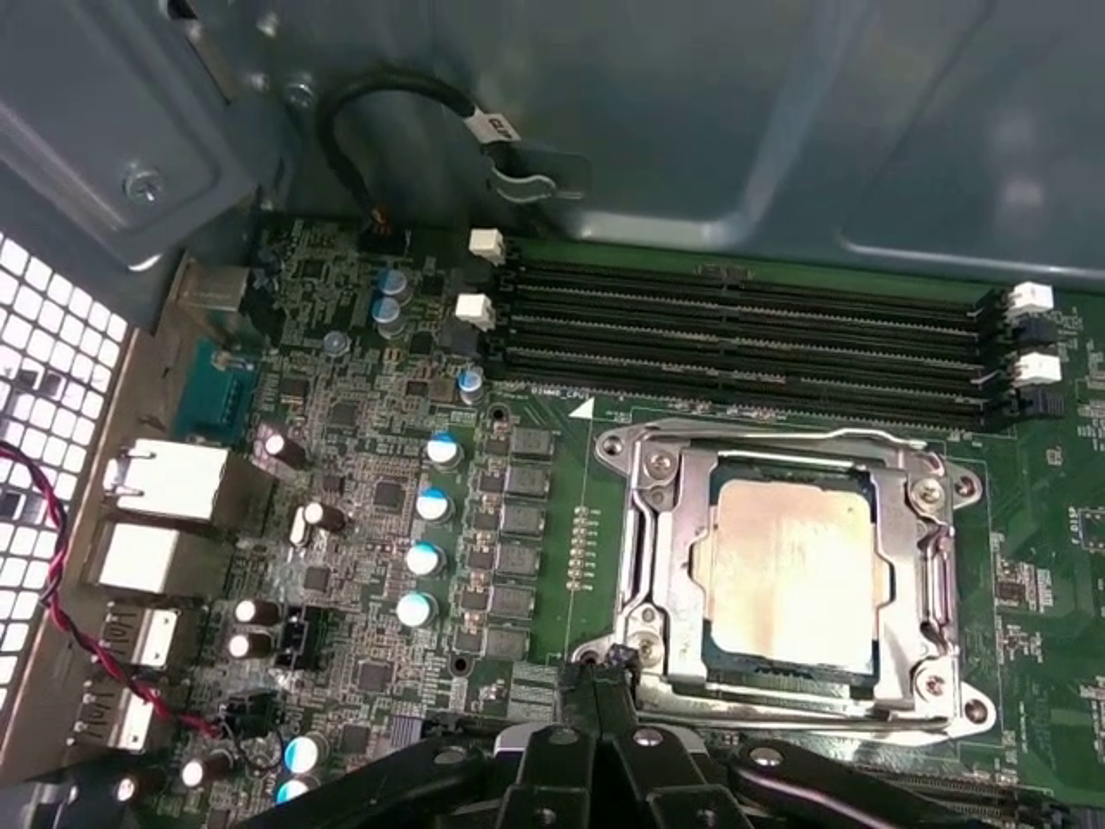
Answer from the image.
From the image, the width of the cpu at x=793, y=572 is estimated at 45 millimeters.
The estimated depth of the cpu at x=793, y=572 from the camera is 169 millimeters.
